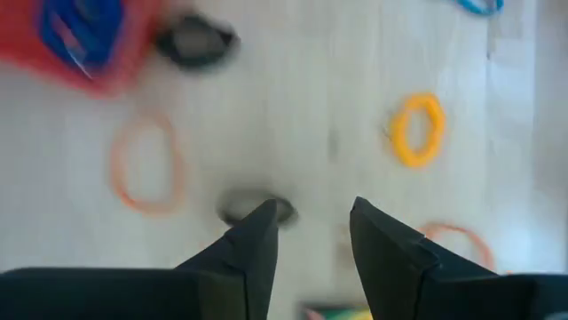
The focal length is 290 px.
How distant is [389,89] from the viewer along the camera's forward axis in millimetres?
228

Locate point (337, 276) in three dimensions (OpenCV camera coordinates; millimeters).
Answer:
(41, 92, 233)

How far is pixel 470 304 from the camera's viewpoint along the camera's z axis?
46 millimetres

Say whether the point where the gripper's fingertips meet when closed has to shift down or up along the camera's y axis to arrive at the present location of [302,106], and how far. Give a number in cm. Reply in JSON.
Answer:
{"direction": "up", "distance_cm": 6.2}

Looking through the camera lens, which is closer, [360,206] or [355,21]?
[360,206]

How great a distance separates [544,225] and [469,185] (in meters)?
0.091

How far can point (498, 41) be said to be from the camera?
241 millimetres

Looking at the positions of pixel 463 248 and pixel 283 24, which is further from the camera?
pixel 463 248

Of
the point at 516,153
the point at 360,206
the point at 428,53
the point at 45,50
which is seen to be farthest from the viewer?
the point at 516,153

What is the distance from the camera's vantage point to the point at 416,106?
232 millimetres

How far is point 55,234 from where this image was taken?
198 mm

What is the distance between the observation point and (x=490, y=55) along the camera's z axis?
0.240 m

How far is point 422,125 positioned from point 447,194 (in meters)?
0.063

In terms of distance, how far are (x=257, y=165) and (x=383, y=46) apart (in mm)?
136

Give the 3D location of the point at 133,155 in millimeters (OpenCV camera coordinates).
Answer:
(-108, -5, 202)

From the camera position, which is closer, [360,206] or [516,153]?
[360,206]

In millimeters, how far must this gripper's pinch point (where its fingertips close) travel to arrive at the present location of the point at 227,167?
117

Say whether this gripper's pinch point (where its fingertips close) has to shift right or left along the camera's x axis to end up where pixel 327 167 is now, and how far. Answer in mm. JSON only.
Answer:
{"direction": "right", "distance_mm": 21}

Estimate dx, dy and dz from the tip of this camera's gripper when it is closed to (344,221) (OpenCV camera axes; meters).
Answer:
(0.036, 0.028, 0.121)

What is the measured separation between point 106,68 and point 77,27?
0.027m

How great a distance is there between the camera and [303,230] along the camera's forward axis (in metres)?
0.225

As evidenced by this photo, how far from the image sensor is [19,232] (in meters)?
0.194

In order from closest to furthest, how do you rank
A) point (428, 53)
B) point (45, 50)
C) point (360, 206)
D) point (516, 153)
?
1. point (360, 206)
2. point (45, 50)
3. point (428, 53)
4. point (516, 153)

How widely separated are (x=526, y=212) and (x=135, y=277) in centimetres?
32.7

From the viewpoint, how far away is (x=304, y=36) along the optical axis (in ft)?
0.704

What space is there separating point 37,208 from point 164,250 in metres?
0.089

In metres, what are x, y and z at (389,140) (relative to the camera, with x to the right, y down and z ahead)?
(0.082, -0.018, 0.231)
